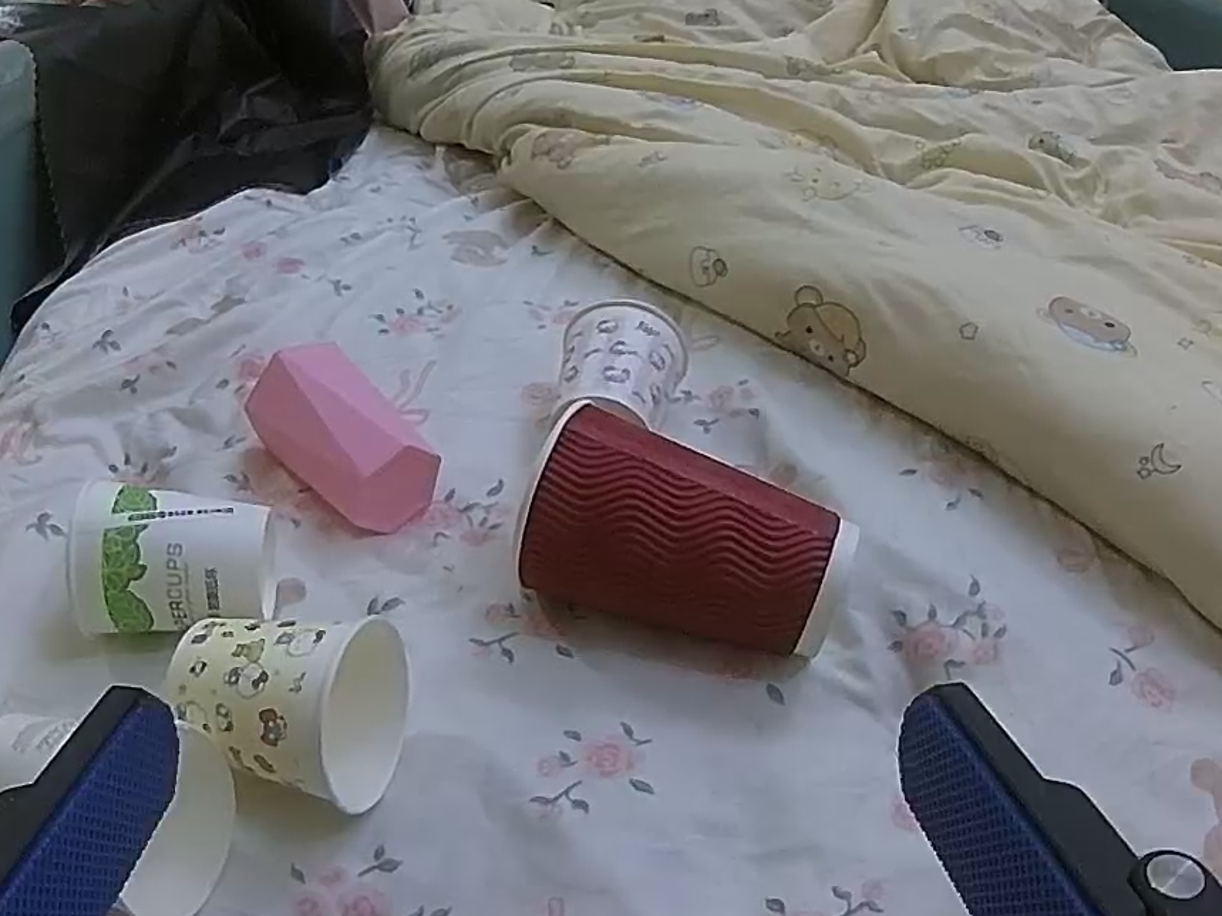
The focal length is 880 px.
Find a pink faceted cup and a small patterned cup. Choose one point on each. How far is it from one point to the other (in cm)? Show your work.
Pink faceted cup: at (349, 438), depth ≈ 41.3 cm
Small patterned cup: at (626, 353), depth ≈ 45.2 cm
Gap in the image plane ≈ 14.3 cm
Depth gap = 45.2 - 41.3 = 3.9 cm
Total distance = sqrt(gap in the image plane^2 + depth gap^2) = sqrt(14.3^2 + 3.9^2) = 14.8 cm
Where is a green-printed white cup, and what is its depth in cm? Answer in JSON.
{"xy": [171, 559], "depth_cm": 33.7}
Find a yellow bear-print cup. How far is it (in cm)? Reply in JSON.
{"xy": [292, 694], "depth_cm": 27.2}
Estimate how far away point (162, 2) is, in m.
0.810
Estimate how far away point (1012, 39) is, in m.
0.883
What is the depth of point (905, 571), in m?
0.372
